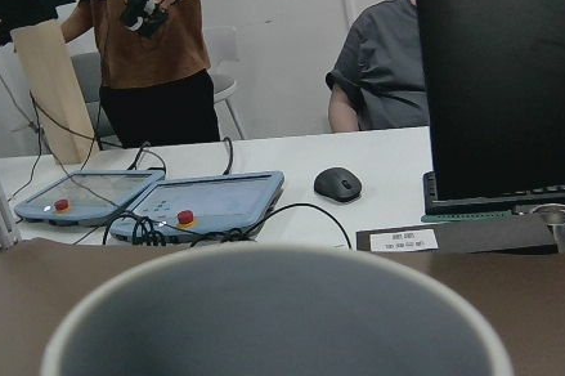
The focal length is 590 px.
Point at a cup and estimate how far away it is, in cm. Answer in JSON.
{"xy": [227, 349], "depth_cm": 14.7}
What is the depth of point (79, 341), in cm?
12.2
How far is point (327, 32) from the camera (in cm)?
254.8
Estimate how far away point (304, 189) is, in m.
1.140
